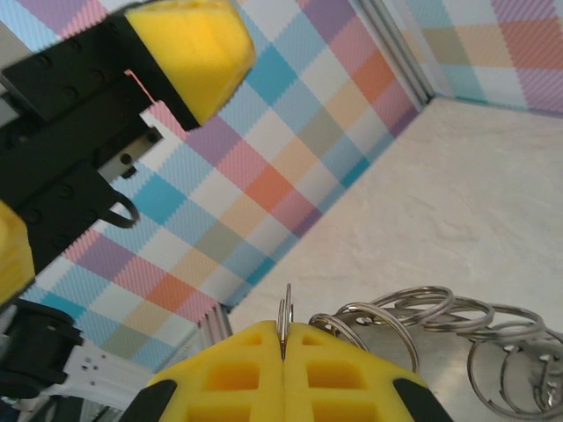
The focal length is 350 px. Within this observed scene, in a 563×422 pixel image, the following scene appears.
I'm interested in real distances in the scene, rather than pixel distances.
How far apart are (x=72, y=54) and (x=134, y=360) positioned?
89.1cm

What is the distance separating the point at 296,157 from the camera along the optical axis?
798mm

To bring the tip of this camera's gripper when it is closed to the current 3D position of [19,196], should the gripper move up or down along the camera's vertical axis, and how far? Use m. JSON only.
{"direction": "up", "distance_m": 0.041}

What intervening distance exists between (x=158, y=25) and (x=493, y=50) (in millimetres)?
621

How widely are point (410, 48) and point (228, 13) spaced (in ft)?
2.456

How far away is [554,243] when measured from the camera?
44.8cm

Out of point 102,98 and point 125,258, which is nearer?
point 102,98

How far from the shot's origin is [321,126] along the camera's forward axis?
0.788 metres

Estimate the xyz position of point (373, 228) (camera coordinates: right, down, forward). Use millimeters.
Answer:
(189, 31, 679)

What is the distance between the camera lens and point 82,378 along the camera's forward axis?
43.6 cm

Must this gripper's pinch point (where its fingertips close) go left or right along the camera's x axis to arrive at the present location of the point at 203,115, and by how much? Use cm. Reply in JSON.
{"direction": "left", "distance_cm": 3.8}

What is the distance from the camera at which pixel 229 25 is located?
0.128 metres

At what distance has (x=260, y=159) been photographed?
0.768 m

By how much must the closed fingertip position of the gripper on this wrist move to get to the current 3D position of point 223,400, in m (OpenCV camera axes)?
(-0.011, -0.003, -0.034)

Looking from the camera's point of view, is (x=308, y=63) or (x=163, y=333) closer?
(x=308, y=63)

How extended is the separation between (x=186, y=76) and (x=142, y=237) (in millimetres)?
653

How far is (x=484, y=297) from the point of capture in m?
0.468

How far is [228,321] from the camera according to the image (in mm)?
819

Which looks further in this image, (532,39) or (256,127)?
(256,127)

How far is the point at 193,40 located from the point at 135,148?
0.227ft

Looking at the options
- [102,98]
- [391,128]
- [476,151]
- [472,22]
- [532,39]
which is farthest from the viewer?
[391,128]

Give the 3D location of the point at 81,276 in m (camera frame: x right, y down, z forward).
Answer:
(-0.422, 0.139, 0.739)

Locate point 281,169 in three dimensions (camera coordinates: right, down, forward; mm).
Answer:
(11, -99, 797)

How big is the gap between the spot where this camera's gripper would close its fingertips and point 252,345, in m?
0.016

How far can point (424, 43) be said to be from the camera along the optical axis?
696mm

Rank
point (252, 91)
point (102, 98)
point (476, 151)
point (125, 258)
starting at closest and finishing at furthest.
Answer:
point (102, 98)
point (476, 151)
point (252, 91)
point (125, 258)

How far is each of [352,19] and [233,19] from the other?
0.696 metres
